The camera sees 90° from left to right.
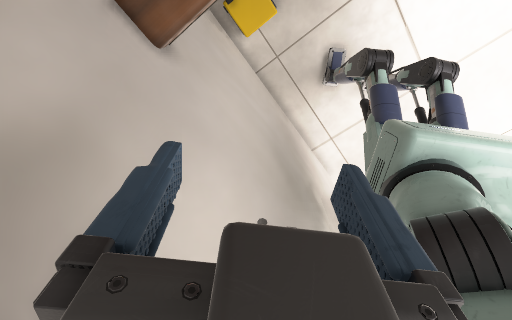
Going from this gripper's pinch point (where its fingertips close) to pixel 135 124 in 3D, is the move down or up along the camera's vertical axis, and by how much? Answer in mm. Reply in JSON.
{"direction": "up", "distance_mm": 44}

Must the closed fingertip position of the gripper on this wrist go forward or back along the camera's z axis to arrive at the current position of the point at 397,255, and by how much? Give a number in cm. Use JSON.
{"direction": "back", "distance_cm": 6.2}

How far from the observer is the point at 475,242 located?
28.3 centimetres

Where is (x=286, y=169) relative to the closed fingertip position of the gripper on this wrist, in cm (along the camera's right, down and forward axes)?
(7.9, 1.8, 53.6)

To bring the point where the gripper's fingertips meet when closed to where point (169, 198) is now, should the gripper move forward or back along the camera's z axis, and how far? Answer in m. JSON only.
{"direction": "back", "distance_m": 0.023}

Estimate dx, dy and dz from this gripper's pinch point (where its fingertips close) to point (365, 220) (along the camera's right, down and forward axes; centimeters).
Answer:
(4.6, 1.9, -4.4)

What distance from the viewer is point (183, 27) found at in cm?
40.6

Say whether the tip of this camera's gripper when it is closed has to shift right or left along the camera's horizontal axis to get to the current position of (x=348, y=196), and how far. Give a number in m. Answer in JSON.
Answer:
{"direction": "right", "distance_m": 0.047}

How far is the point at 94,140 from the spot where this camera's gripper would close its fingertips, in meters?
0.145

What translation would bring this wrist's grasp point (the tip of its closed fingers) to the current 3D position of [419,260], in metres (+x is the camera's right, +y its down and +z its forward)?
(0.057, 0.029, -0.063)

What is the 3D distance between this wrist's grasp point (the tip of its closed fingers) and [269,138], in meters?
0.569

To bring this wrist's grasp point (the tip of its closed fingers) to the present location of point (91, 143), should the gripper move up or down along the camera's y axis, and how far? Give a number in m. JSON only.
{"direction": "up", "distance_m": 0.021}

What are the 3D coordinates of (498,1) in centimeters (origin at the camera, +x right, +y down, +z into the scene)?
(97.2, -63.5, 103.3)

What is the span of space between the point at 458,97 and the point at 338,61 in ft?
1.717

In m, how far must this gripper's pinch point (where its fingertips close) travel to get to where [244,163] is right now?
0.302

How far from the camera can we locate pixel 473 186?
38.8cm

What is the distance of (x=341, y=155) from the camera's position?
139.6 cm

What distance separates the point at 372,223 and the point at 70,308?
106mm

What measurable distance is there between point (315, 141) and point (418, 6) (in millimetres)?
701

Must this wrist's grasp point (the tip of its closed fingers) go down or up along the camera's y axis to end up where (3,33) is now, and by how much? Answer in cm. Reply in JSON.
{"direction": "up", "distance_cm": 10.2}
